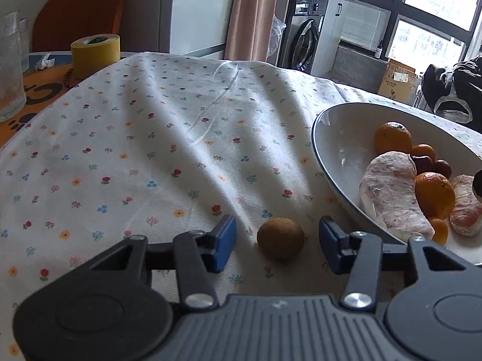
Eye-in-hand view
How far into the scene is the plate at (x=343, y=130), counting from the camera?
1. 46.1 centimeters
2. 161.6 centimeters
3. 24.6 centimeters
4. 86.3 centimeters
3

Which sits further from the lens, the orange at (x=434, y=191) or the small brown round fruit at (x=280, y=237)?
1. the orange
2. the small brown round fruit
1

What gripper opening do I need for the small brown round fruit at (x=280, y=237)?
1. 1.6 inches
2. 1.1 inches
2

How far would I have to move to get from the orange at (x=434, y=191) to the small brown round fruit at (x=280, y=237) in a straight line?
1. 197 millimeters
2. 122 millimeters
2

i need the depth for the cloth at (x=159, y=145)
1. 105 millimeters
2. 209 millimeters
2

